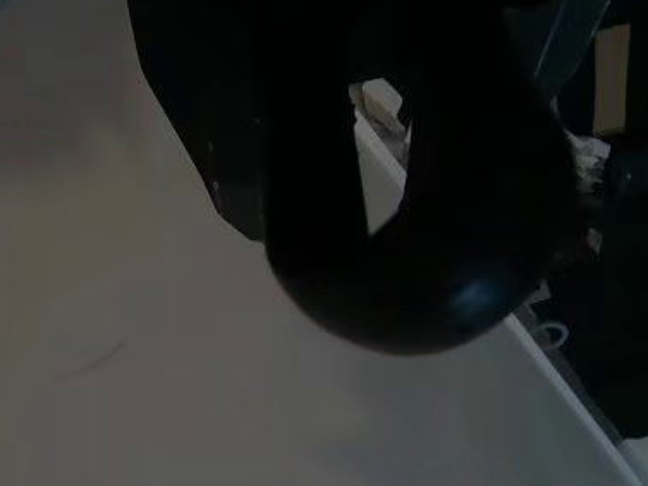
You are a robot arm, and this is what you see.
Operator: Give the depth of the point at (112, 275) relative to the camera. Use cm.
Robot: 29.8
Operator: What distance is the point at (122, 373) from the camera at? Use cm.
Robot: 27.1
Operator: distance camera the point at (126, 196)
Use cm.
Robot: 33.6
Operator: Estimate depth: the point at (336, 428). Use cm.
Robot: 39.0
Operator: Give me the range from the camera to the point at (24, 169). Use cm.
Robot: 28.5
